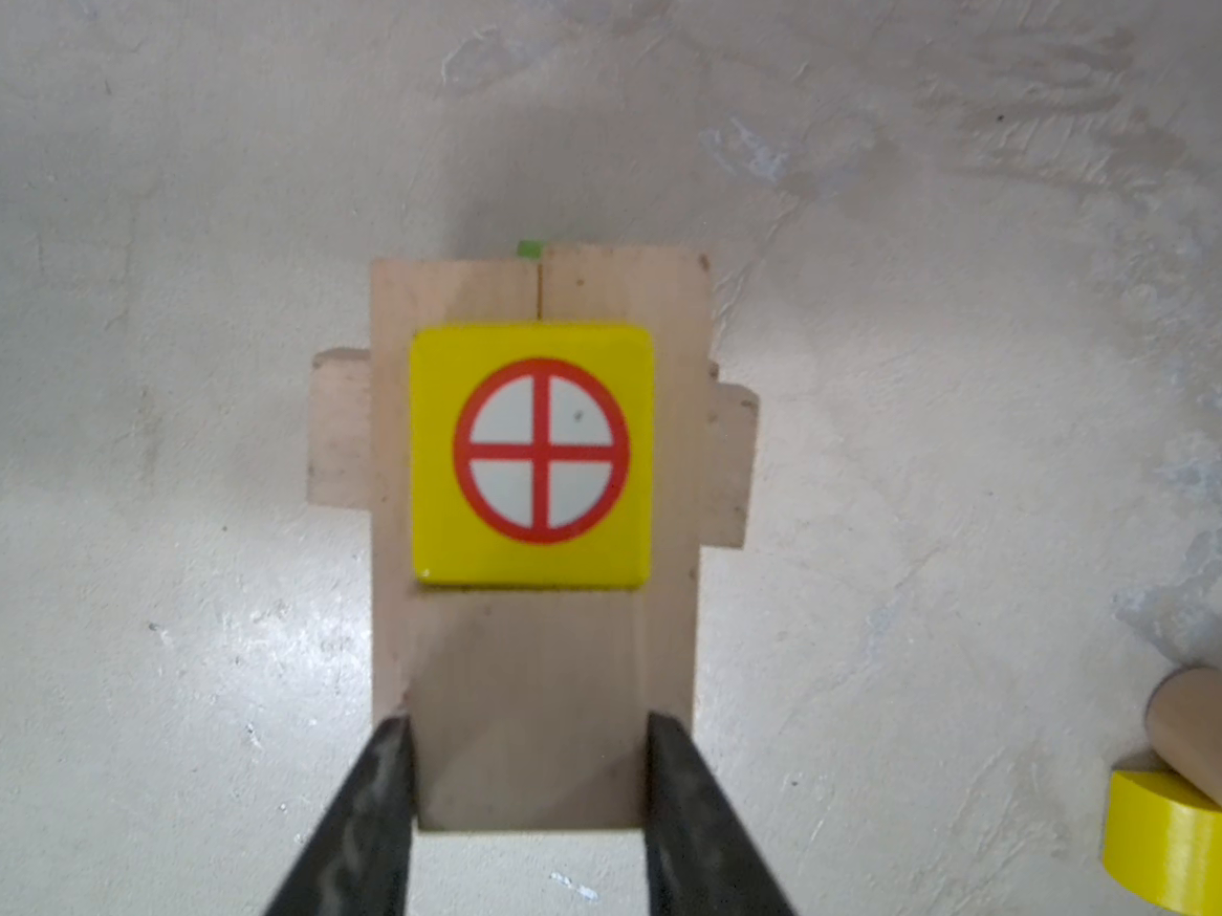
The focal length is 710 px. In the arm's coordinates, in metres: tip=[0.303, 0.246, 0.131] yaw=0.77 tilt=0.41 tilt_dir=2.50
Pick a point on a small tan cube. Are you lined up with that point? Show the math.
Small tan cube: at (527, 682)
Going straight down, the gripper lands at: (523, 771)
Offset right in the image: about 0.001 m
Offset up in the image: about 0.014 m
Image right, in the arm's axes = (cos(yaw), sin(yaw)) = (cos(0.77), sin(0.77)) = (0.718, 0.696)
Image up, in the arm's axes = (-sin(yaw), cos(yaw)) = (-0.696, 0.718)
Move = offset right * image right + offset up * image up = 0.001 * (0.718, 0.696) + 0.014 * (-0.696, 0.718) = (-0.009, 0.011) m
Goal = tip + move = (0.303, 0.246) + (-0.009, 0.011) = (0.294, 0.257) m
Length of the move = sqrt((-0.009)^2 + 0.011^2) = 0.014 m
Lined up (within 0.02 m)? 0.014 < 0.02, so yes
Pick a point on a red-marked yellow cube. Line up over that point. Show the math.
Red-marked yellow cube: at (532, 455)
Going straight down, the gripper lands at: (523, 771)
Offset right in the image: about 0.002 m
Offset up in the image: about 0.041 m
Image right, in the arm's axes = (cos(yaw), sin(yaw)) = (cos(0.77), sin(0.77)) = (0.718, 0.696)
Image up, in the arm's axes = (-sin(yaw), cos(yaw)) = (-0.696, 0.718)
Move = offset right * image right + offset up * image up = 0.002 * (0.718, 0.696) + 0.041 * (-0.696, 0.718) = (-0.027, 0.031) m
Goal = tip + move = (0.303, 0.246) + (-0.027, 0.031) = (0.276, 0.277) m
Length of the move = sqrt((-0.027)^2 + 0.031^2) = 0.041 m
Lined up before the move (within 0.02 m)? 0.041 >= 0.02, so no
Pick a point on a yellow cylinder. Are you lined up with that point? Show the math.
Yellow cylinder: at (1177, 845)
Going straight down, the gripper lands at: (523, 771)
Offset right in the image: about 0.174 m
Offset up in the image: about -0.081 m
Image right, in the arm's axes = (cos(yaw), sin(yaw)) = (cos(0.77), sin(0.77)) = (0.718, 0.696)
Image up, in the arm's axes = (-sin(yaw), cos(yaw)) = (-0.696, 0.718)
Move = offset right * image right + offset up * image up = 0.174 * (0.718, 0.696) + (-0.081) * (-0.696, 0.718) = (0.181, 0.063) m
Goal = tip + move = (0.303, 0.246) + (0.181, 0.063) = (0.484, 0.309) m
Length of the move = sqrt(0.181^2 + 0.063^2) = 0.192 m
Lined up (within 0.02 m)? 0.192 >= 0.02, so no
